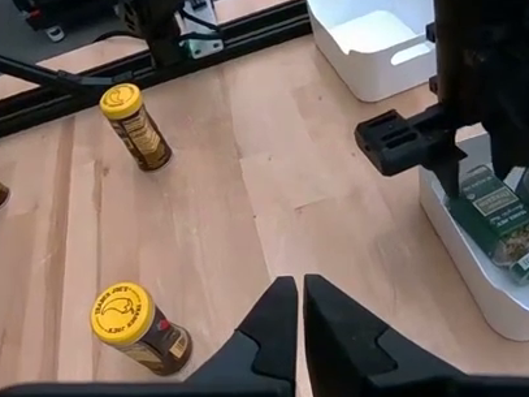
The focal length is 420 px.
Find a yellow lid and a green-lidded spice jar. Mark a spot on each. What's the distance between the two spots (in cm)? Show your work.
Yellow lid: pixel (125, 309), depth ~ 32.6 cm
Green-lidded spice jar: pixel (501, 221), depth ~ 35.6 cm
Difference across the image ~ 31.8 cm
Depth difference = 35.6 - 32.6 = 3.0 cm
Straight-line distance = sqrt(difference across the image**2 + depth difference**2) = sqrt(31.8**2 + 3.0**2) = 31.9 cm
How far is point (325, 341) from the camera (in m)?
0.077
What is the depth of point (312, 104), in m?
0.558
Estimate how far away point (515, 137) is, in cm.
26.9
